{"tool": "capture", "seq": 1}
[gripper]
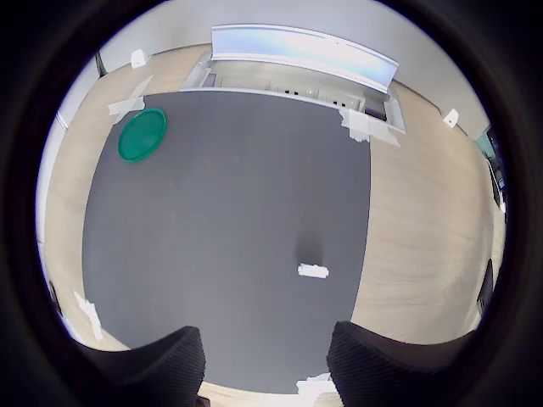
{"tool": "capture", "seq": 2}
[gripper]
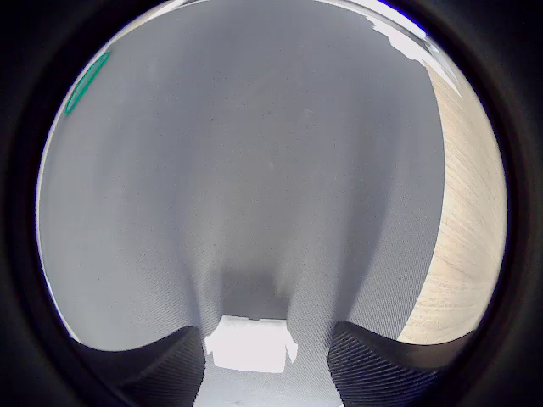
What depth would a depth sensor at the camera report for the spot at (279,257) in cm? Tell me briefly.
8.4 cm or so.
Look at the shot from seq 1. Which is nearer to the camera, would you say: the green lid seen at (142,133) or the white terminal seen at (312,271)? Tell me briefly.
Looks like the white terminal.
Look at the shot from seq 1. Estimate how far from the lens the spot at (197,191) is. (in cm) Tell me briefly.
It's about 25.4 cm away.
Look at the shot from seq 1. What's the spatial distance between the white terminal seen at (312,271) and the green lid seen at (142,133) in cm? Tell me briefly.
Roughly 28.0 cm.
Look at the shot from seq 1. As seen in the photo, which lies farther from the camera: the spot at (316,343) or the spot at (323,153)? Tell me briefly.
I'd go with the spot at (323,153).
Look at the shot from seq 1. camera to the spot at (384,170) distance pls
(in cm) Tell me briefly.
Roughly 27.4 cm.
